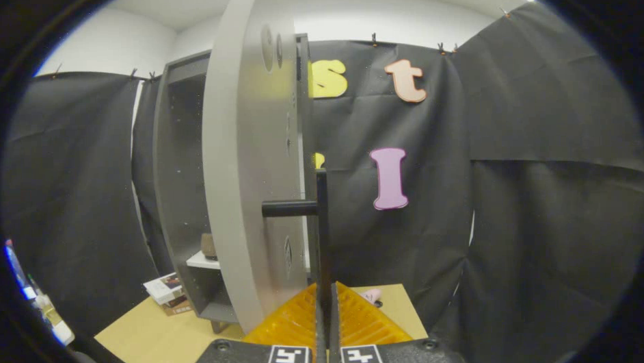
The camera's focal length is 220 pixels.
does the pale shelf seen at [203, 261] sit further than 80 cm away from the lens No.
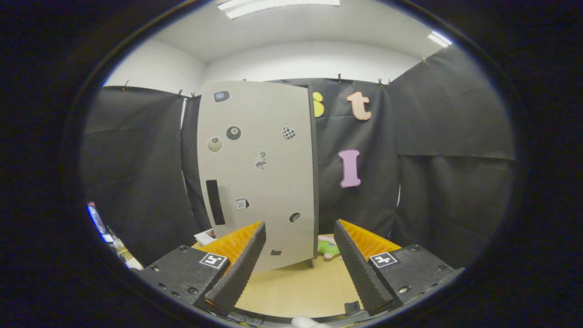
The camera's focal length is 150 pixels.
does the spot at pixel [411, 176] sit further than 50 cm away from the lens Yes.
